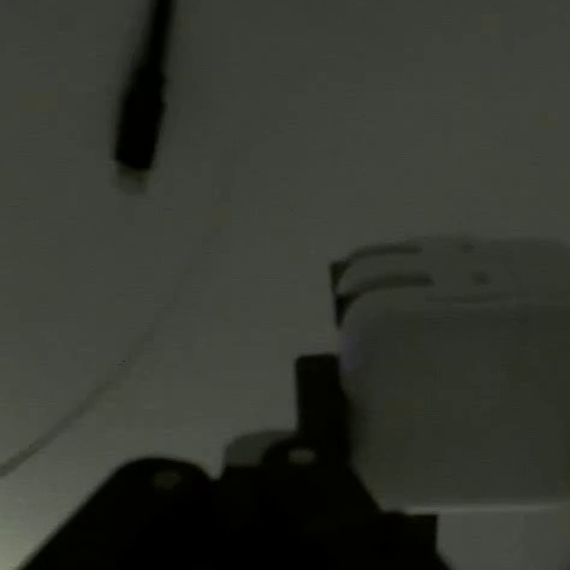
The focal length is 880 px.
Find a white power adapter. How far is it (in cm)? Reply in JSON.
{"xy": [476, 316], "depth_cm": 13.4}
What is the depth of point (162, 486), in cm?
11.5
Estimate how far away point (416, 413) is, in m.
0.141
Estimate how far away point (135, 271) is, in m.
0.208
